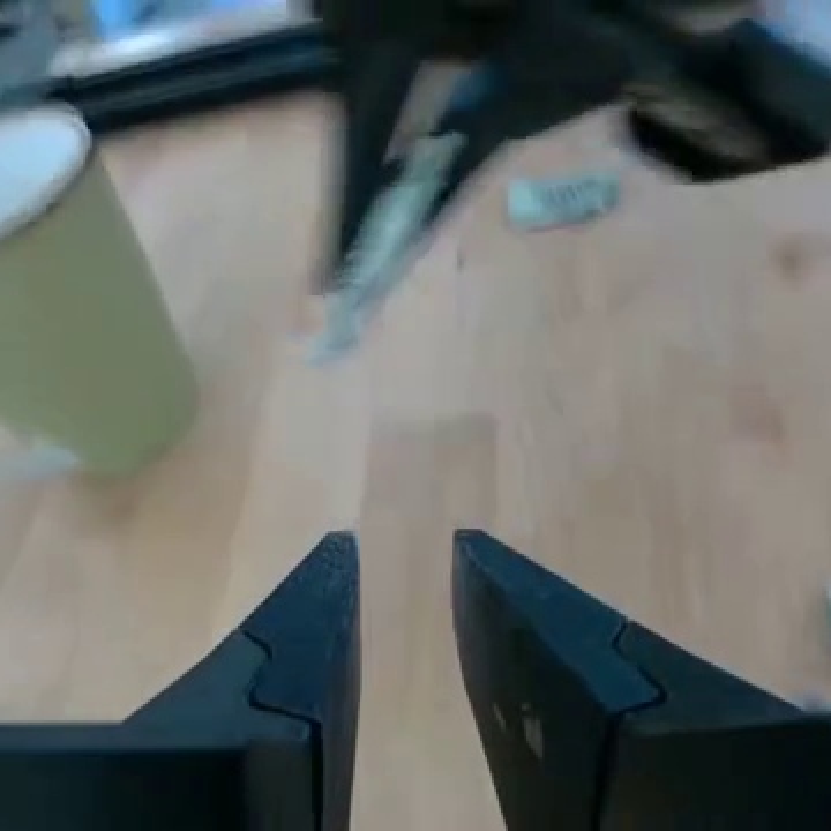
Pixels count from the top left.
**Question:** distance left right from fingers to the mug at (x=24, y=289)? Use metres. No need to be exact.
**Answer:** Left by 0.11 metres

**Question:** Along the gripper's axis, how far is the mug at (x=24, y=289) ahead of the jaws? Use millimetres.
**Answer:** Approximately 138 millimetres

